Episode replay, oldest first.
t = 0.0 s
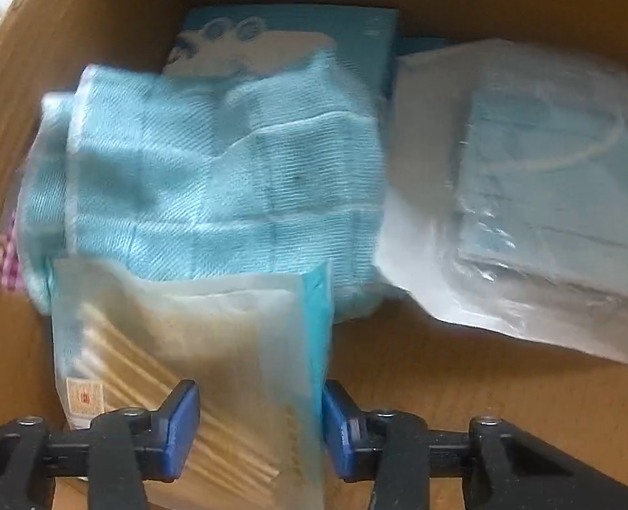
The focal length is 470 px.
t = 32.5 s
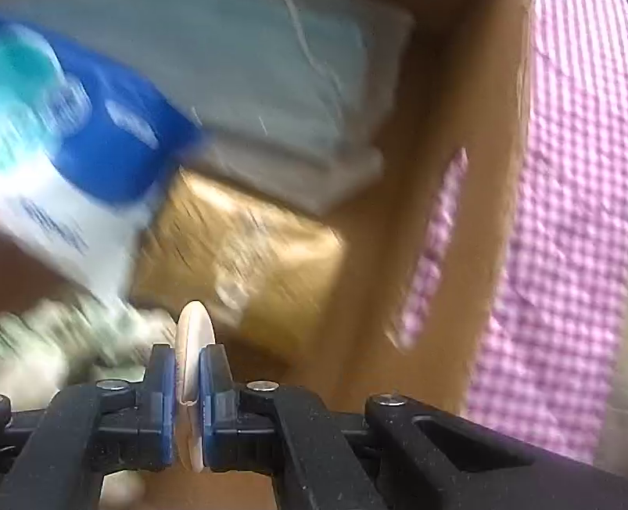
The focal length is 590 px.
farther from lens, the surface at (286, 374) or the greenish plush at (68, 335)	surface at (286, 374)
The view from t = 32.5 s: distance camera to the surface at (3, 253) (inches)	8.3
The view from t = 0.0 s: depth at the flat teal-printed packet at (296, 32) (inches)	7.9
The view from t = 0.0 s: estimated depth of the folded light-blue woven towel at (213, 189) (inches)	6.8
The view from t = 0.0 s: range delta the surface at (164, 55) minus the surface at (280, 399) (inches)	2.5
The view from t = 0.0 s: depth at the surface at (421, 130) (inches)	7.4
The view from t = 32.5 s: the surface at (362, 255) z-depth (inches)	10.1
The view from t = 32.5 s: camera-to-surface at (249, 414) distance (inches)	4.2
